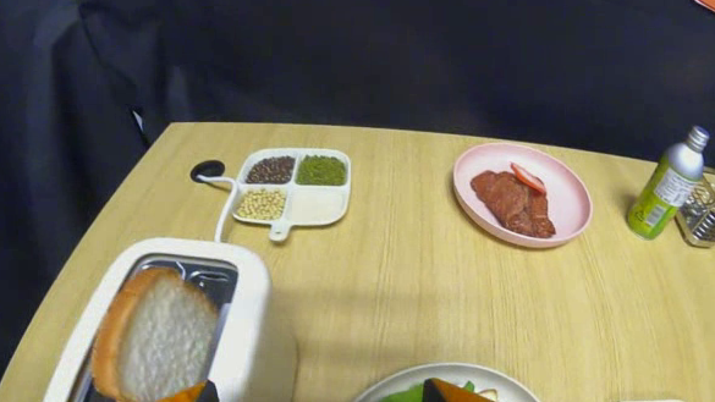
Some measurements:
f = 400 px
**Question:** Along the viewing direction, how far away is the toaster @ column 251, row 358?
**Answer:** It's about 20 centimeters away.

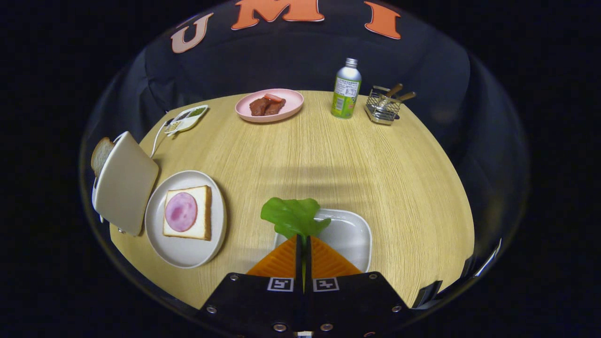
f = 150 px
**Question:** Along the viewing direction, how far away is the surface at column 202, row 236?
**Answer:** It's about 18 centimeters away.

